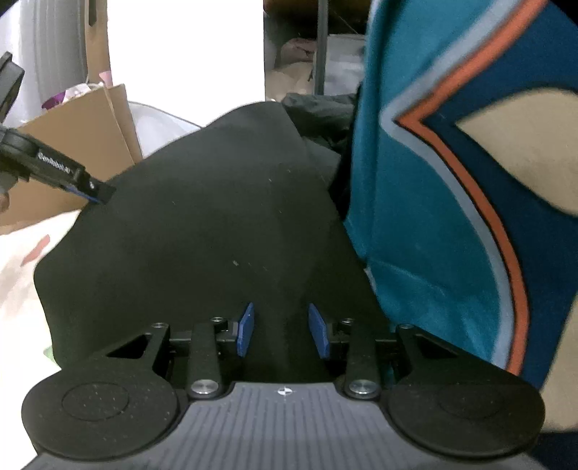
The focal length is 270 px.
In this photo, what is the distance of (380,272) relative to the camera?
15.2 cm

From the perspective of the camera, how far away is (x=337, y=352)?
89 mm

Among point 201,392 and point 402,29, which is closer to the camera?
point 201,392

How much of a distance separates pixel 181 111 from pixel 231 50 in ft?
0.40

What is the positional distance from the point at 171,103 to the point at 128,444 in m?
0.42

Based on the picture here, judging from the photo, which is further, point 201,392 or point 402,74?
point 402,74

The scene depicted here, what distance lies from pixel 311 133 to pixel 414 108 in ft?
0.90

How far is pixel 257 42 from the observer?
29.6 cm

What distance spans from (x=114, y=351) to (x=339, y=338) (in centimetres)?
7.6

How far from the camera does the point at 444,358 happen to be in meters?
0.07

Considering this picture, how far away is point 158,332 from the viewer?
8.1 cm

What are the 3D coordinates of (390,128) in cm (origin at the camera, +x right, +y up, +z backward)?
(5.1, 5.7, -11.5)

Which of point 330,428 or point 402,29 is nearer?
point 330,428

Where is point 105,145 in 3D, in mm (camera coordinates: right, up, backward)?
(-291, 161, -337)

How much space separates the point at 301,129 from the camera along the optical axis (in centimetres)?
35.0

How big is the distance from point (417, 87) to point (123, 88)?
0.40 metres

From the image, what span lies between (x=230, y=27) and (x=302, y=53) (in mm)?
429

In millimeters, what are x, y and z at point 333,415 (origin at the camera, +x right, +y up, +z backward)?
(10, -36, -47)

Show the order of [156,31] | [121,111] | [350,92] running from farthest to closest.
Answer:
[350,92] → [121,111] → [156,31]

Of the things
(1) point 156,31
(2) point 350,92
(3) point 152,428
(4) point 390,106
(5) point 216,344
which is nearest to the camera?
(3) point 152,428

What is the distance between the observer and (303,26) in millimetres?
620

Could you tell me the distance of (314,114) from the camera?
33.3cm

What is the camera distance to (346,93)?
49.3 cm
